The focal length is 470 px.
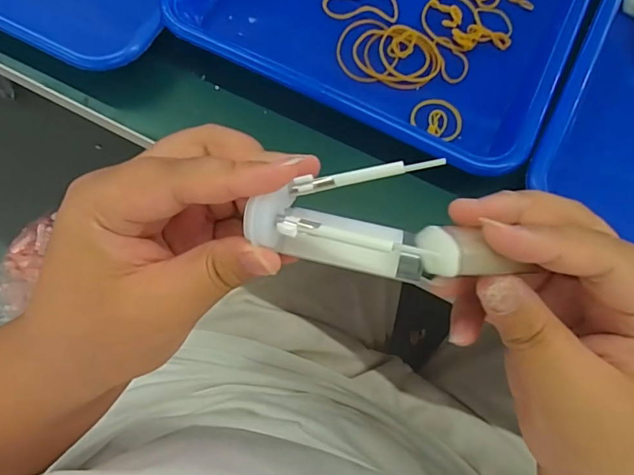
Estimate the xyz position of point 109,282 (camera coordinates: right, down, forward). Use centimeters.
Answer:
(-8.2, 1.8, 19.3)

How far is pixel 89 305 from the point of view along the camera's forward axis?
0.636ft

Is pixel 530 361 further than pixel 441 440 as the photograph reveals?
No

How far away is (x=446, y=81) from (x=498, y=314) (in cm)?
17.8

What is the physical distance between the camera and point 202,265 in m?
0.20

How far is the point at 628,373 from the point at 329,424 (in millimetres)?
245

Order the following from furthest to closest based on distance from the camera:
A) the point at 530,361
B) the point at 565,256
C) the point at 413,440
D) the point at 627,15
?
the point at 413,440 > the point at 627,15 > the point at 530,361 > the point at 565,256

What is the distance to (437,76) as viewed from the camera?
300mm

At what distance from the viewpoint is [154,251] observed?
0.662 feet

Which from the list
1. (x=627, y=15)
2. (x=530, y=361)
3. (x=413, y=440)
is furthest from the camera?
(x=413, y=440)

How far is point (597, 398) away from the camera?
0.18m

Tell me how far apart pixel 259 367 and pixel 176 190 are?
28.4 centimetres

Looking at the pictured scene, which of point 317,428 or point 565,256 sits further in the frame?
point 317,428

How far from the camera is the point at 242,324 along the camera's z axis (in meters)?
0.44

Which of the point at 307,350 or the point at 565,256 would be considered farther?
the point at 307,350

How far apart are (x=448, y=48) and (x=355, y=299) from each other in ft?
0.89

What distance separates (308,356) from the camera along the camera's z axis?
0.44 meters

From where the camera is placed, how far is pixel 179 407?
390mm

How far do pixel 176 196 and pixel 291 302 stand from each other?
0.993ft

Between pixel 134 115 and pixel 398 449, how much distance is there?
0.33 meters

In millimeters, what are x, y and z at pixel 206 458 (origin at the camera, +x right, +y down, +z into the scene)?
(-56, 112, 250)

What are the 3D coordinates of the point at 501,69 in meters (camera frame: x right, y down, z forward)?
(0.126, -0.115, 0.302)

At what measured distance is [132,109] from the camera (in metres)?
0.32
